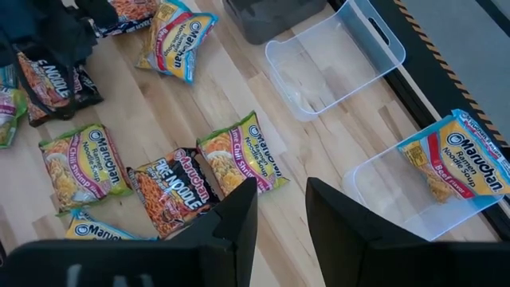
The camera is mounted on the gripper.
**Question:** If the camera rolled a full turn around its lens axis, which side of the image would the Beef packet seen at (x=172, y=188) be on, left or right?
a. right
b. left
**Answer:** b

**Question:** If this photo were flipped upside down, would the Lime Chili Shrimp packet seen at (x=450, y=151) appear above the blue-yellow packet seen at (x=89, y=229)?
a. yes
b. no
**Answer:** b

**Question:** Which image direction, left or right, takes a centred tool toward the Lime Chili Shrimp packet seen at (x=450, y=151)?
a. right
b. left
**Answer:** a

**Question:** If the gripper pulled the Beef packet seen at (x=172, y=188) sideways toward itself, which way would the Beef packet seen at (x=172, y=188) slide, left or right, from the camera's view?
a. left
b. right
**Answer:** b

**Question:** For a person standing where the camera is and facing the same way, which hand, left or right, is nearer to the blue-yellow packet seen at (x=89, y=229)?
a. right
b. left
**Answer:** b

**Question:** Moving the blue-yellow packet seen at (x=89, y=229) away from the photo's centre by pulling: which side is the puller on, right or left?
a. left
b. right
**Answer:** a

